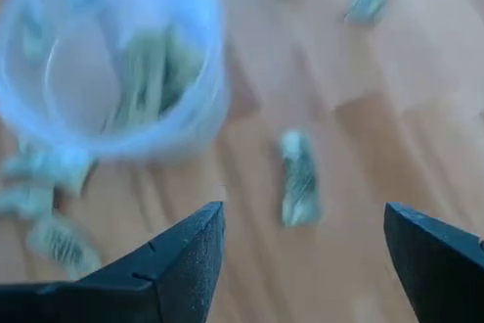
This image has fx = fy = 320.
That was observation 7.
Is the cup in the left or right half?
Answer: left
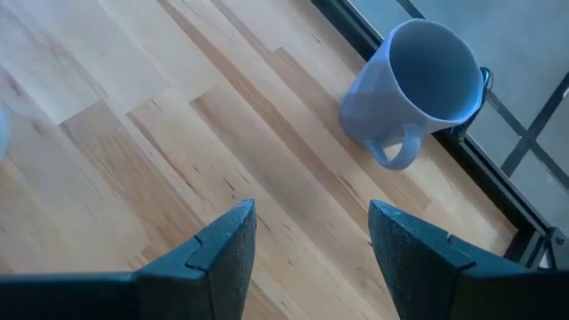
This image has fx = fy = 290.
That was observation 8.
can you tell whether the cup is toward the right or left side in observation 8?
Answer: right
